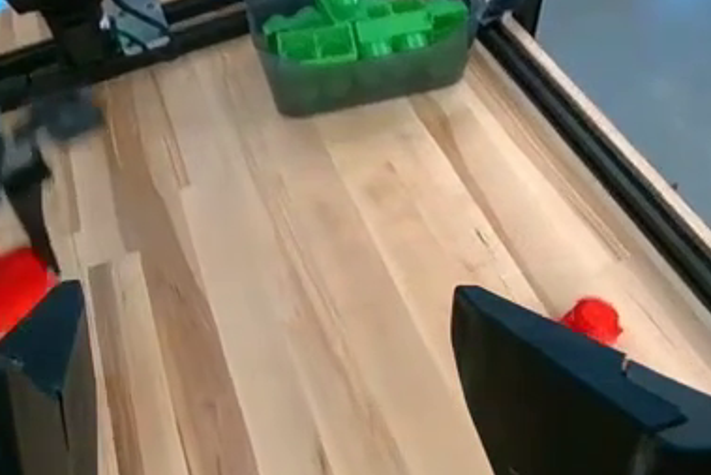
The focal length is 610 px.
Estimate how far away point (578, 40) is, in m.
1.766
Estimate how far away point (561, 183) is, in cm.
48.4
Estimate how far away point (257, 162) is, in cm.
53.8
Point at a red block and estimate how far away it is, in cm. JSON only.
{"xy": [591, 318], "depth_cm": 37.6}
